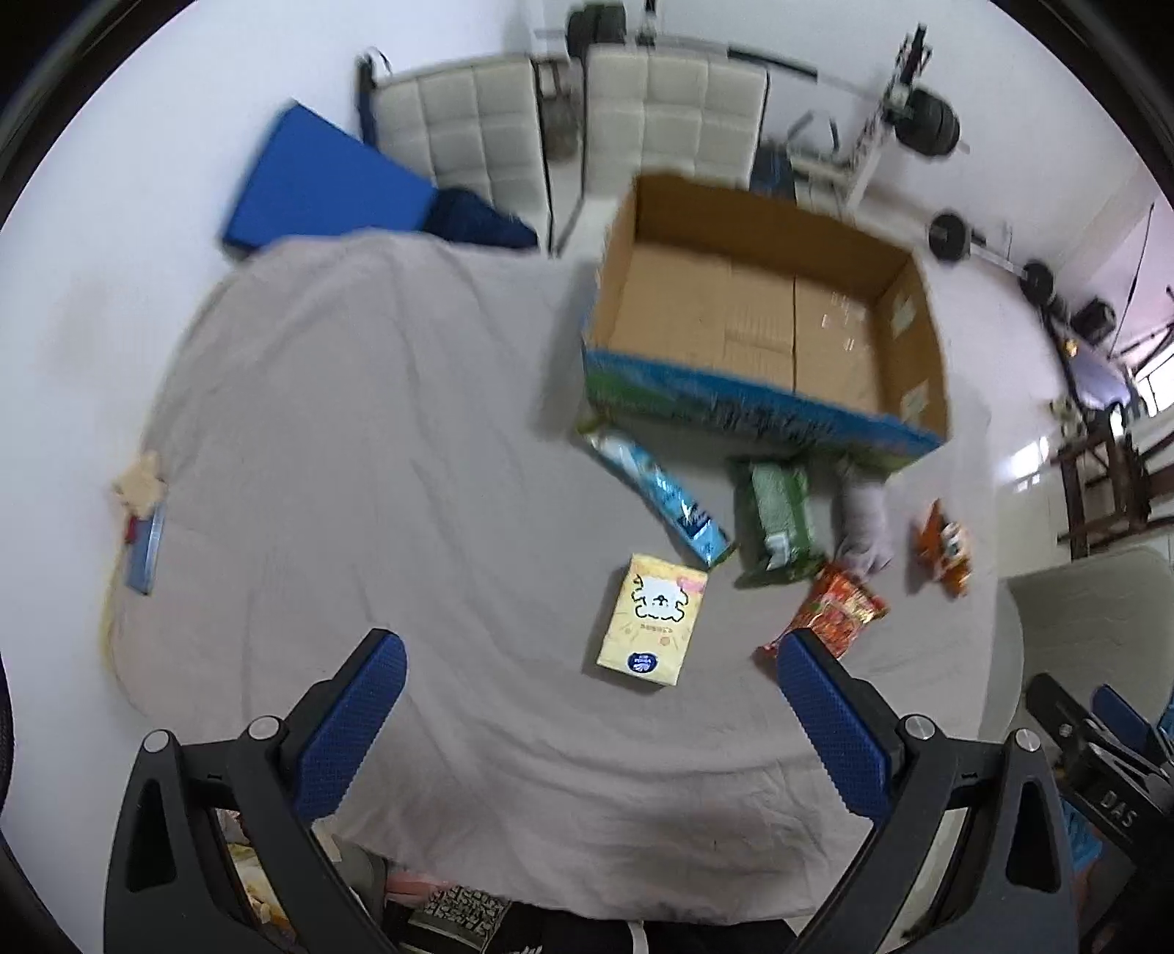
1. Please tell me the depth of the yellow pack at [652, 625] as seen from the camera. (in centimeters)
34.8 cm
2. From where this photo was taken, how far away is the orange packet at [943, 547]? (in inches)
14.0 in
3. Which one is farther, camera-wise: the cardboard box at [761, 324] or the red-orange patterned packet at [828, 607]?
The cardboard box
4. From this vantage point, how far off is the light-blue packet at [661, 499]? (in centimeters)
37.9 cm
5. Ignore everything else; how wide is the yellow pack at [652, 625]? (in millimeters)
67 mm
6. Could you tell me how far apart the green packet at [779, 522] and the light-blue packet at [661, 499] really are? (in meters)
0.109 m
